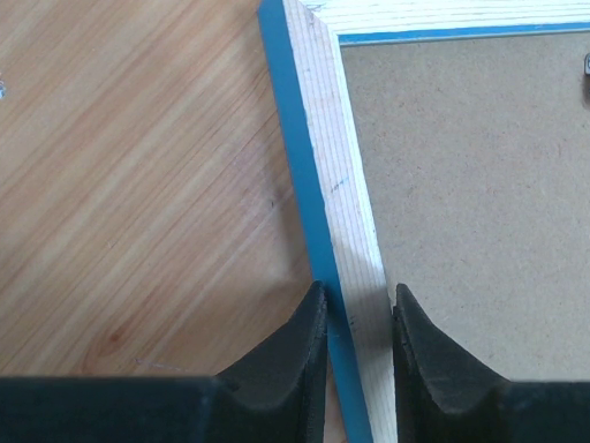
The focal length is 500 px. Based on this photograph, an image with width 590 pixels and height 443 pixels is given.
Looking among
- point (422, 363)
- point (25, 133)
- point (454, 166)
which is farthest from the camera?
point (454, 166)

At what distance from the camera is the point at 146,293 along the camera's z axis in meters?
0.137

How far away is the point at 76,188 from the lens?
0.132 metres

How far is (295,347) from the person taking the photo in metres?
0.095

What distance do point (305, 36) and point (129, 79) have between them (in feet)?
0.155

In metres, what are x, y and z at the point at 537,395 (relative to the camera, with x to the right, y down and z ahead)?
(0.017, 0.012, 0.032)

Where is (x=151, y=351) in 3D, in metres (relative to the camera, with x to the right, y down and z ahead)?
(-0.037, 0.034, 0.138)

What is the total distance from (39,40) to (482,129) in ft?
0.435

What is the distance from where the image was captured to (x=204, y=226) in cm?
14.2

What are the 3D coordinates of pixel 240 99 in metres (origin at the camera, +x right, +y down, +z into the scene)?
(-0.015, -0.035, 0.146)

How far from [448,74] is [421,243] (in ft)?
0.192

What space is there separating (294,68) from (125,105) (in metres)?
0.045

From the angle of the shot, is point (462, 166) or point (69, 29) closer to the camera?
point (69, 29)

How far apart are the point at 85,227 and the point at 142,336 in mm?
31

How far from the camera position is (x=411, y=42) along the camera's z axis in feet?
0.521

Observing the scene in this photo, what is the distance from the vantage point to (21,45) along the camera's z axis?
12.9 centimetres

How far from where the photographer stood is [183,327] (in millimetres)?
140

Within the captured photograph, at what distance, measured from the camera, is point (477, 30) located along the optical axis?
0.531 feet

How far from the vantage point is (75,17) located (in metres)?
0.133

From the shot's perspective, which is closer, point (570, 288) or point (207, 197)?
point (207, 197)

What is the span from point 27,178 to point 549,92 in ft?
0.564

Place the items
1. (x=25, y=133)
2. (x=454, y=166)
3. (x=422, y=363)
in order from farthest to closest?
1. (x=454, y=166)
2. (x=25, y=133)
3. (x=422, y=363)

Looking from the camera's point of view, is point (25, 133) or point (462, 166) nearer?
point (25, 133)
